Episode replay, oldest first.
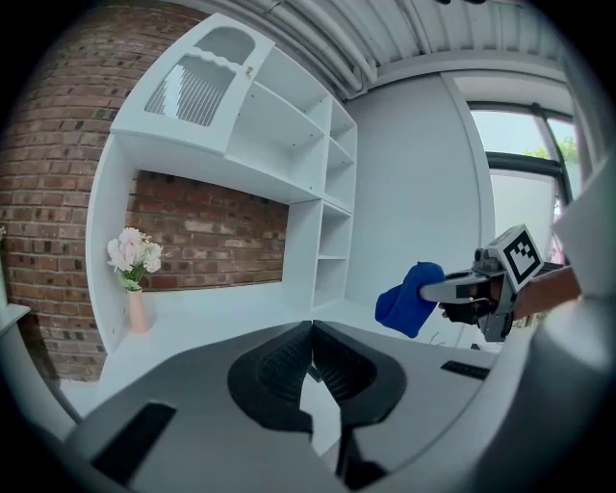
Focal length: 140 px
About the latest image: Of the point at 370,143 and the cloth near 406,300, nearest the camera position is the cloth near 406,300.
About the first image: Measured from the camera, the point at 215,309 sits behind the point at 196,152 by 0.24 meters.
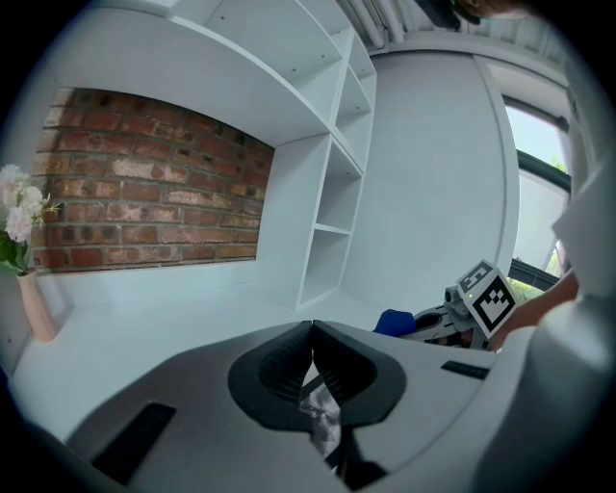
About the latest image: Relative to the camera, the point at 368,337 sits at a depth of 0.08 meters.
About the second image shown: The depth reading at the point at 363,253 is 0.63 meters.
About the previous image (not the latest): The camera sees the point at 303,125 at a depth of 0.53 meters.
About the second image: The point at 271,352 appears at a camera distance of 0.06 meters.
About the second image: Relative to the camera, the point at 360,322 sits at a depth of 0.41 meters.
